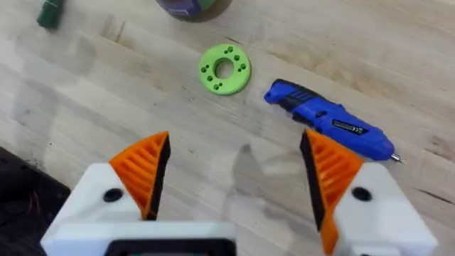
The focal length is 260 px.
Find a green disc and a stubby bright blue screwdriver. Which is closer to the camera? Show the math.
Green disc: pixel (223, 52), depth ~ 44.4 cm
Stubby bright blue screwdriver: pixel (315, 111), depth ~ 39.0 cm
Compare the depths: 39.0 < 44.4
Closer: stubby bright blue screwdriver
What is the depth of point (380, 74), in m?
0.418
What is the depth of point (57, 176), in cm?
50.3
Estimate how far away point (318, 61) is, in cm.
43.6
